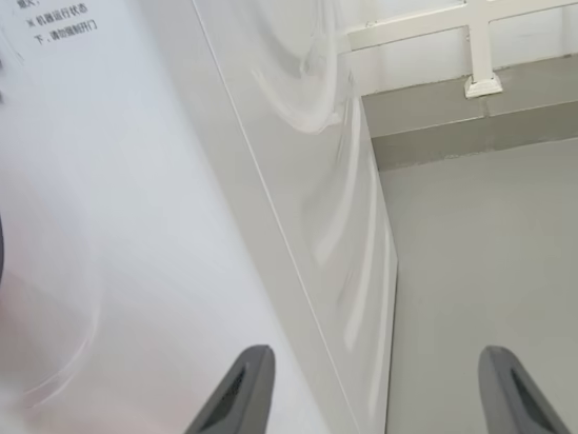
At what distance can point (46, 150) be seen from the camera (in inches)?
10.44

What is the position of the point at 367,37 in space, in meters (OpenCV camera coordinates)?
(0.131, -0.293, 0.877)

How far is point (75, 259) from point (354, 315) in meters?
0.227

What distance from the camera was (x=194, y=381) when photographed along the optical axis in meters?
0.325

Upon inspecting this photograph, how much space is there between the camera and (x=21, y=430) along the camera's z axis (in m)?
0.399

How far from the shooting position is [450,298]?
24.22 inches

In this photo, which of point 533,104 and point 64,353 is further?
point 533,104

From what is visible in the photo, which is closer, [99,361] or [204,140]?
[204,140]

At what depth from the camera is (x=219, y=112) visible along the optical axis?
0.830 feet

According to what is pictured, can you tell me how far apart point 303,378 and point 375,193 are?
340mm

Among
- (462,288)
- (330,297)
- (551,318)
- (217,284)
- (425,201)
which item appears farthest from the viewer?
(425,201)

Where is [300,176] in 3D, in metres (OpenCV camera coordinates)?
(0.008, -0.026, 0.350)

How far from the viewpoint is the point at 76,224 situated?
0.922ft

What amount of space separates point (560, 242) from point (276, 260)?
48.2 cm

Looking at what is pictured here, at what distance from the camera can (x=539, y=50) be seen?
931mm

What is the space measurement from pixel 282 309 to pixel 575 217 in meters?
0.528

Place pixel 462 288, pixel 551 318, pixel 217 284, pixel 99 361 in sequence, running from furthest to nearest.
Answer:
pixel 462 288 > pixel 551 318 > pixel 99 361 > pixel 217 284

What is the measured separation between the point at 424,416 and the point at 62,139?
414 millimetres

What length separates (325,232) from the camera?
38.7cm

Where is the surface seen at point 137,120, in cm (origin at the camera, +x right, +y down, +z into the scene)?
(-6.2, -3.9, 23.0)

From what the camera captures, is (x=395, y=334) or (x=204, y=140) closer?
(x=204, y=140)

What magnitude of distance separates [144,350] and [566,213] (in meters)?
0.580

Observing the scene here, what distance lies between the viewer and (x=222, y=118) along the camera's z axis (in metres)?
0.254
